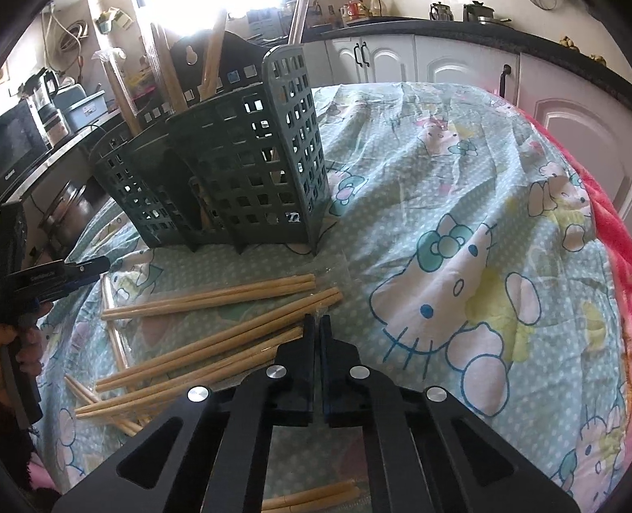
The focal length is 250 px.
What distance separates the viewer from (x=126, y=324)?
0.151 meters

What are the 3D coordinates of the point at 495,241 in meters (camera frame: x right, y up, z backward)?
(0.110, 0.010, -0.124)

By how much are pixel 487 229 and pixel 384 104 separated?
281 millimetres

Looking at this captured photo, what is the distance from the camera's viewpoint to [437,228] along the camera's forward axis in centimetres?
14.7

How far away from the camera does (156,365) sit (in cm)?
12.1

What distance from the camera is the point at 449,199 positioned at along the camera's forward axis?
0.163 m

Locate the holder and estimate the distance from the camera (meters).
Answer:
(253, 178), 0.128 meters

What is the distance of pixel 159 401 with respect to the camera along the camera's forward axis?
0.348ft

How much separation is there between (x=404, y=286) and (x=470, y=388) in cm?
6.5

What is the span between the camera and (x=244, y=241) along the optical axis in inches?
6.94

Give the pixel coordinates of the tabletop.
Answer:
(460, 178)

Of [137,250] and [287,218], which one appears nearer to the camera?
[287,218]

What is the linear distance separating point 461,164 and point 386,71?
869mm

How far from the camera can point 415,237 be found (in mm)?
148

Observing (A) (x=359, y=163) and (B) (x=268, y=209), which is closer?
(B) (x=268, y=209)

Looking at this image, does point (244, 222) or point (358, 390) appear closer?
point (358, 390)

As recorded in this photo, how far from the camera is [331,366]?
0.277 ft

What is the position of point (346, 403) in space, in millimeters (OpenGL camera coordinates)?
(10, -45, -67)

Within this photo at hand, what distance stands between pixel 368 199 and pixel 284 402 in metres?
0.145
